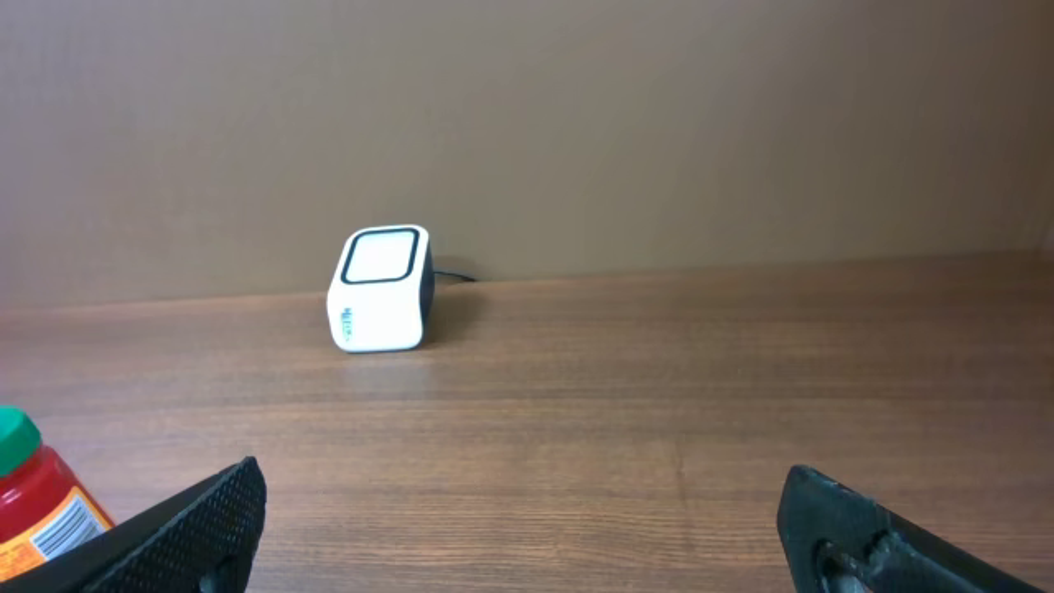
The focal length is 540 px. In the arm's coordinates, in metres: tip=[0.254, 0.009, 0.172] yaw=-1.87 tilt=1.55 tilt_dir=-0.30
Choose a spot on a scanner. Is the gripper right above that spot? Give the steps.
Scanner: at (382, 289)
Where the gripper would land: below the image
Gap right in the image ≈ -0.145 m
Gap up in the image ≈ 0.388 m
Image right, in the arm's axes = (cos(yaw), sin(yaw)) = (cos(-1.87), sin(-1.87)) = (-0.295, -0.956)
Image up, in the arm's axes = (-sin(yaw), cos(yaw)) = (0.956, -0.295)
Move = gap right × image right + gap up × image up = -0.145 × (-0.295, -0.956) + 0.388 × (0.956, -0.295) = (0.414, 0.024) m
Target = tip + move = (0.254, 0.009) + (0.414, 0.024) = (0.668, 0.033) m
Length of the move = √(0.414² + 0.024²) = 0.415 m
Lined up (within 0.02 m)? 0.415 ≥ 0.02, so no
